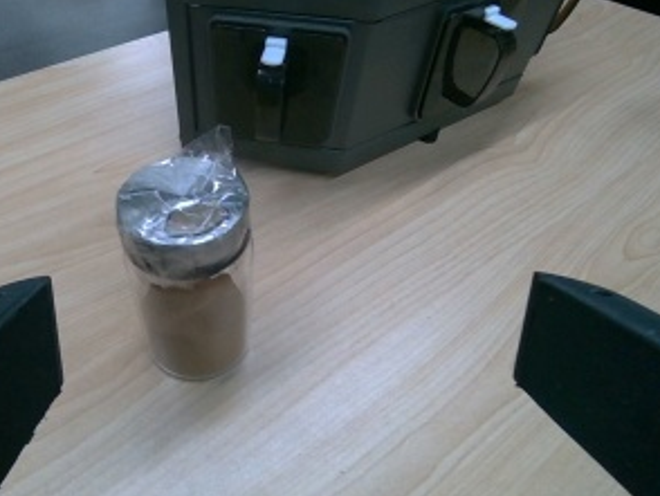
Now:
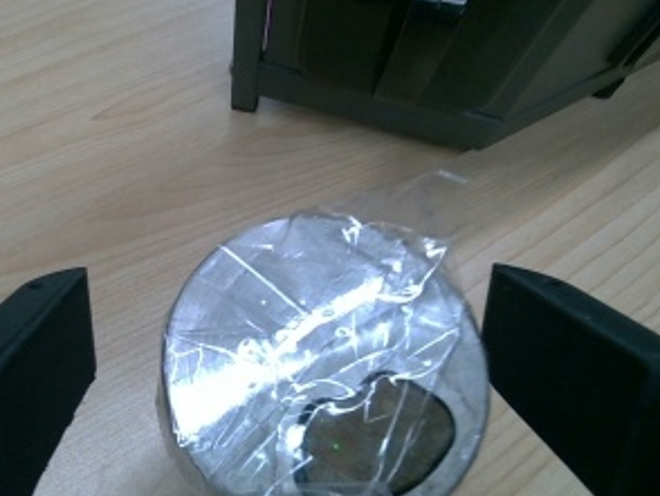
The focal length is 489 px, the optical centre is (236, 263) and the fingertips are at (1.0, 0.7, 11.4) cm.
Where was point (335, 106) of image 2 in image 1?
[247, 152]
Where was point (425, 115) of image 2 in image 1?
[301, 149]
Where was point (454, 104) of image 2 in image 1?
[309, 141]
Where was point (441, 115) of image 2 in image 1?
[308, 151]
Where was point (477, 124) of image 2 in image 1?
[333, 152]
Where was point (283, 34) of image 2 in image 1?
[206, 112]
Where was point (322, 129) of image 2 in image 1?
[243, 169]
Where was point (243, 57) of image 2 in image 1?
[185, 128]
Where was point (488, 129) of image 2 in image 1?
[338, 157]
